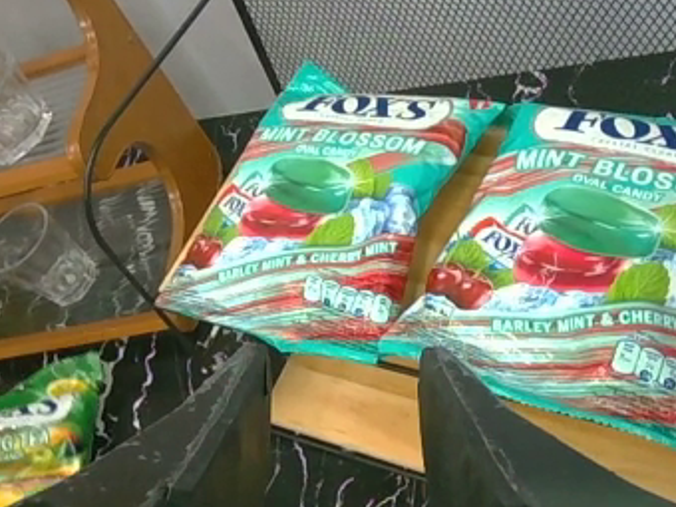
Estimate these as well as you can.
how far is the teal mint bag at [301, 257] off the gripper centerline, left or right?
left: 0.018 m

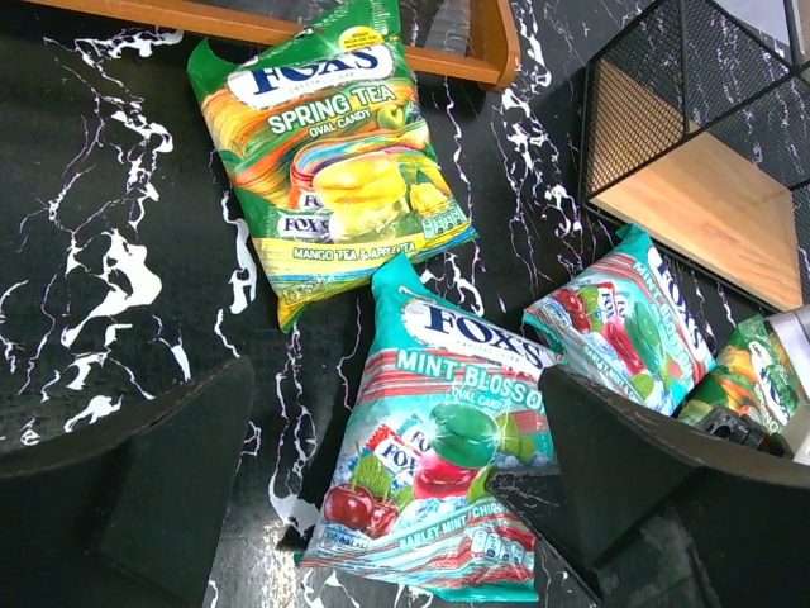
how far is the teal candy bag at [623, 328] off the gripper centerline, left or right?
right: 0.151 m

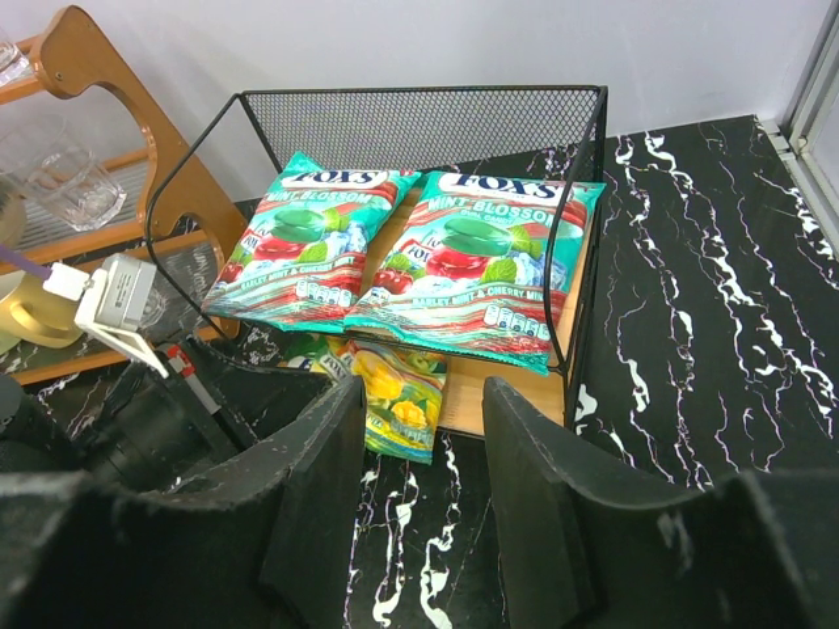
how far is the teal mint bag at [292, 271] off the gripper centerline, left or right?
left: 0.090 m

